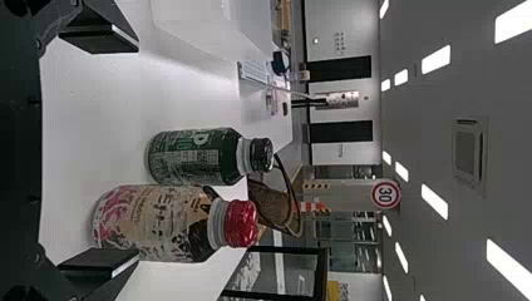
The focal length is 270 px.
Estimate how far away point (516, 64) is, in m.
2.56
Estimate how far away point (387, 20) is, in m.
8.33
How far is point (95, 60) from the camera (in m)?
0.24
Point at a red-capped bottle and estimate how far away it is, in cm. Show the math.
Location: (172, 222)
Endpoints: (93, 224), (256, 224)
Apparent size = 256 - 93 = 163 px
Actual size ≈ 13.2 cm
Depth = focal length × actual size / apparent size = 270 × 13.2 / 163 = 21.9 cm
